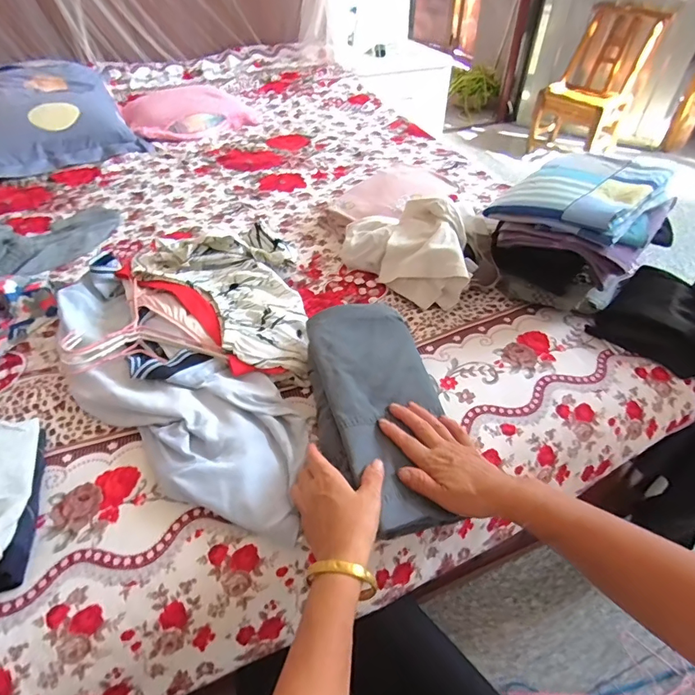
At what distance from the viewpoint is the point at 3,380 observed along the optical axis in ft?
1.97

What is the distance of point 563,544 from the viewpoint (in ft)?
1.24

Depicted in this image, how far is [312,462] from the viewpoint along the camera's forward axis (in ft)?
1.46

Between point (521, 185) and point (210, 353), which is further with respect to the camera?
point (521, 185)

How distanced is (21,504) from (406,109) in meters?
1.84

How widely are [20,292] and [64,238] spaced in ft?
0.65

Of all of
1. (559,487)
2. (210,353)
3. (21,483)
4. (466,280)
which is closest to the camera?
(21,483)

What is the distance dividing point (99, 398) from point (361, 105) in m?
1.27

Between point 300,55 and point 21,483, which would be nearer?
point 21,483

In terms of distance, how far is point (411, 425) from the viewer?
1.607 ft

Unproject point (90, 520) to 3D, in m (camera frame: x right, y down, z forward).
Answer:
(-0.268, 0.180, 0.454)

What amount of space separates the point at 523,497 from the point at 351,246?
50.9cm

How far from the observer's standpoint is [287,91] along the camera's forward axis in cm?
148.4

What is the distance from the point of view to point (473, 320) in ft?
2.24

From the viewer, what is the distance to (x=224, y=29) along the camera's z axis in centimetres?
156.7

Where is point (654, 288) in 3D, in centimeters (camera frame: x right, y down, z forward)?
(48.5, -9.4, 68.8)

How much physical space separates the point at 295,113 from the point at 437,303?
3.226 ft

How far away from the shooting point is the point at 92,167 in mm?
1073

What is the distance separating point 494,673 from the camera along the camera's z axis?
0.76m

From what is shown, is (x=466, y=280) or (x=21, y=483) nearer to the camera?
(x=21, y=483)

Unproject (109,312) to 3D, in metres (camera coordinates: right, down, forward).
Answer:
(-0.371, -0.055, 0.678)

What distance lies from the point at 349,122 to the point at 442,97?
0.69 m

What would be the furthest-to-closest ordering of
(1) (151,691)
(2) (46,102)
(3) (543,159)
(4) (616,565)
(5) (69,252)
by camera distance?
(3) (543,159)
(2) (46,102)
(5) (69,252)
(1) (151,691)
(4) (616,565)
